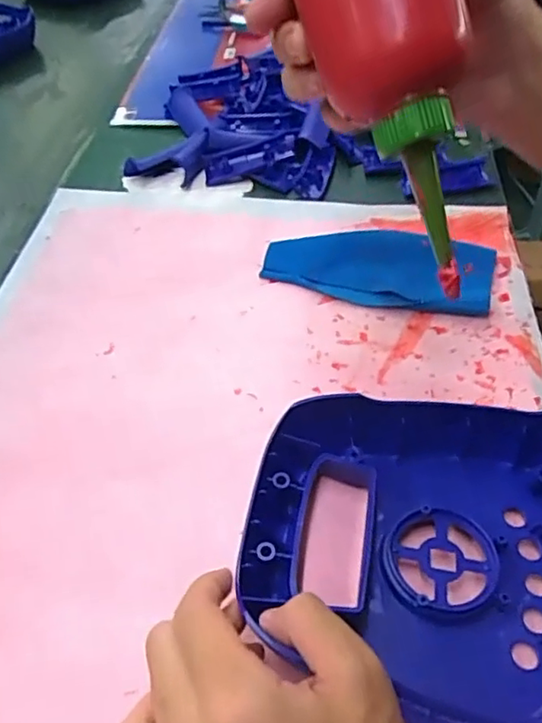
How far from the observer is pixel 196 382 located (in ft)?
1.276

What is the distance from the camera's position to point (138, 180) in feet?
1.786

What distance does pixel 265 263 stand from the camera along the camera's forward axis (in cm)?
46.0

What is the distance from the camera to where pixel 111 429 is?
0.359 meters

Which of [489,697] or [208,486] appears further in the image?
[208,486]

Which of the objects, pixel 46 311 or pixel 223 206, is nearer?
pixel 46 311

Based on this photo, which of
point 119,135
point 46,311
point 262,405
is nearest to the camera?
point 262,405

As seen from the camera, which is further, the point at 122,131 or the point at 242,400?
the point at 122,131

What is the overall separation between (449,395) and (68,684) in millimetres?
268

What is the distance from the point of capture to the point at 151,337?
0.417 metres

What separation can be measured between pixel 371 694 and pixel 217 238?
0.366 meters

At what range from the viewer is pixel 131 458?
34.2 cm

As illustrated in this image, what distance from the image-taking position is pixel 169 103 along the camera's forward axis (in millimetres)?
617

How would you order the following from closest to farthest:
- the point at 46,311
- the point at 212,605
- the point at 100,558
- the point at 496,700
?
the point at 212,605
the point at 496,700
the point at 100,558
the point at 46,311

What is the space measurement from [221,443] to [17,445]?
0.395 feet

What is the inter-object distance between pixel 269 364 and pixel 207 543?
0.441 ft

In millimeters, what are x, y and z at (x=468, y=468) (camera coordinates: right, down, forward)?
(113, 62, 346)

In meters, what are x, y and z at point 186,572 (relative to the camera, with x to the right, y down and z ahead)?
(-0.044, 0.109, 0.301)

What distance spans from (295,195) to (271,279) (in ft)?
0.394

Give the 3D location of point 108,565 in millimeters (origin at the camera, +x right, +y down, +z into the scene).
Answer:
(-84, 105, 299)

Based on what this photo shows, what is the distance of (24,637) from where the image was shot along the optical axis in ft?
0.897

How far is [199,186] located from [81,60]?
34.3 centimetres

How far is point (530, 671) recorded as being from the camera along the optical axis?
0.269 meters
